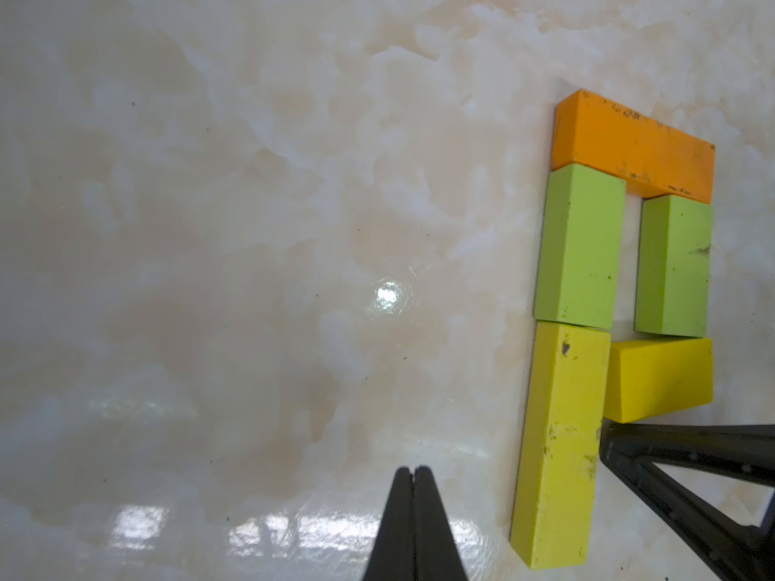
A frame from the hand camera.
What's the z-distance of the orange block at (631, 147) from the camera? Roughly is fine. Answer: That's 0.15 metres.
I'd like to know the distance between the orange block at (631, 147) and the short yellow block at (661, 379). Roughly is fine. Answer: Best guess: 0.10 metres.
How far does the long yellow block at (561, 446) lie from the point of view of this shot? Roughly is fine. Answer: Close to 0.14 metres.
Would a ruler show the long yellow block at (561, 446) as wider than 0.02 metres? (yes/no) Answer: Yes
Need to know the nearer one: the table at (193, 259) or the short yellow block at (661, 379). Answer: It looks like the table is nearer.
